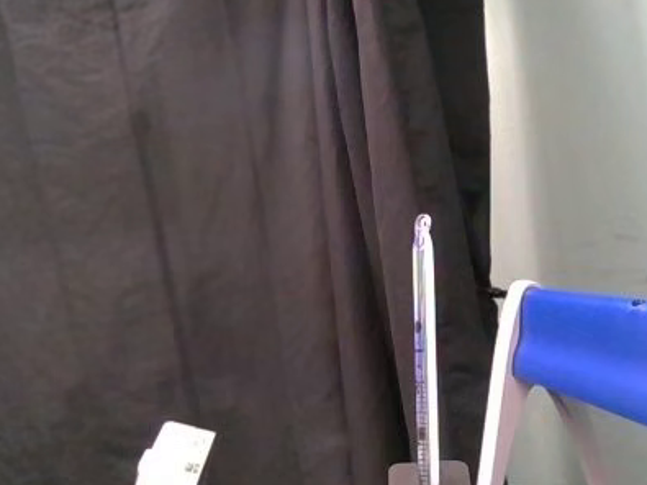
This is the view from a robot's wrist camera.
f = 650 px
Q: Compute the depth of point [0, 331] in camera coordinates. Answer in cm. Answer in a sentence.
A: In this image, the depth of point [0, 331] is roughly 118.9 cm.
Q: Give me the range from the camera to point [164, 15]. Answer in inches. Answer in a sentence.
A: Along the camera's viewing axis, point [164, 15] is 45.8 in out.
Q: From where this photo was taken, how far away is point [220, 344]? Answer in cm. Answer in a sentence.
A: In camera coordinates, point [220, 344] has a depth of 116.8 cm.
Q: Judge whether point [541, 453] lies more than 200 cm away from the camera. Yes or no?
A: No
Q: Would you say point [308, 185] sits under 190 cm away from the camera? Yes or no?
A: Yes
